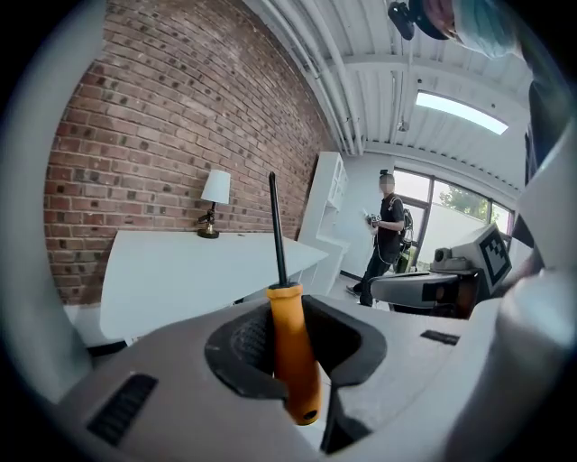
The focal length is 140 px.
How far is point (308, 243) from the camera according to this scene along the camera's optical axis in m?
1.85

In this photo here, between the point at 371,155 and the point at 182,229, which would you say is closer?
the point at 182,229

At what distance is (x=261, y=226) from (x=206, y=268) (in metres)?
0.88

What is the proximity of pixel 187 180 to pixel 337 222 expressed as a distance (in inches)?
113.34

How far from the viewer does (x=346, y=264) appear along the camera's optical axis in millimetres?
2904

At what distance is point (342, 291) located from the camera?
6.793 ft

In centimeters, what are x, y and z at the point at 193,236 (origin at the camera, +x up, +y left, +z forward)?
(-4.9, 54.7, 67.0)

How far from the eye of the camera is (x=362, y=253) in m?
2.76

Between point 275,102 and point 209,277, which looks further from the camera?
point 275,102

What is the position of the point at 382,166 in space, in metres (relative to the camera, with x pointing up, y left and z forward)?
(1.367, -2.036, 2.528)

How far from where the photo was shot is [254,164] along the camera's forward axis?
1015 millimetres

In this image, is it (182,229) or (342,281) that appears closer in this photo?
(182,229)

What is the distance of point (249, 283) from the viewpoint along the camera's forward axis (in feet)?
1.40

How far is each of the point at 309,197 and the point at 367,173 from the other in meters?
1.84

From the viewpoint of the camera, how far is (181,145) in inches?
21.45

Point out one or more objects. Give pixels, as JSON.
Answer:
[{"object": "screwdriver", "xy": [290, 347]}]

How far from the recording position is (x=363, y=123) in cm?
206.4

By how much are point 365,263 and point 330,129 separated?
9.180 ft
